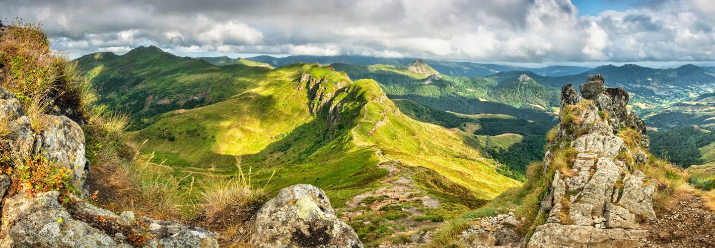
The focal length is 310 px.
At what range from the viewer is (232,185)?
10625 millimetres

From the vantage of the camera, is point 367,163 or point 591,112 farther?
point 367,163

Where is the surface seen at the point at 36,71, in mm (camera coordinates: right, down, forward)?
(-10358, -1709, 10039)

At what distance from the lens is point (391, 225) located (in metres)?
25.2

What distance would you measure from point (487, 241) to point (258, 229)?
33.7 ft

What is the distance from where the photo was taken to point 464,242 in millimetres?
14062

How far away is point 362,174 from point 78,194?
6021 cm

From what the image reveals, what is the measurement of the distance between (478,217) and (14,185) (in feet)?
59.2

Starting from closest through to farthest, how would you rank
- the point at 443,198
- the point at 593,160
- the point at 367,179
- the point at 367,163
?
the point at 593,160 → the point at 443,198 → the point at 367,179 → the point at 367,163

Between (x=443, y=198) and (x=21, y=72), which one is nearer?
(x=21, y=72)

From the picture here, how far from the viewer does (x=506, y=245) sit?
13.5 m

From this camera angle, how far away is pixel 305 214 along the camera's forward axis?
10148 millimetres

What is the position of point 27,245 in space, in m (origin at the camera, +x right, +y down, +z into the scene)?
(-6.33, 2.34, 5.96)

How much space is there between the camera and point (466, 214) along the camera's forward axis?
18719 millimetres

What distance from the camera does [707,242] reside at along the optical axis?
10102mm

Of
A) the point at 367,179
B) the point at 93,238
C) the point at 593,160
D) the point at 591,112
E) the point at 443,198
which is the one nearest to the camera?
the point at 93,238

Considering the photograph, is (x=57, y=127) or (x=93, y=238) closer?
(x=93, y=238)

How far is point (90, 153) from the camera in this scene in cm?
1006

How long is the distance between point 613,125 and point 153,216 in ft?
138

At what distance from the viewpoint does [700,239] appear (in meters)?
10.3

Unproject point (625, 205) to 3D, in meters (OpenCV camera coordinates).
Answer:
(11.09, 3.36, 12.86)

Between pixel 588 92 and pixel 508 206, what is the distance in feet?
140

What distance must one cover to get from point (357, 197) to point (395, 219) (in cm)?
1347
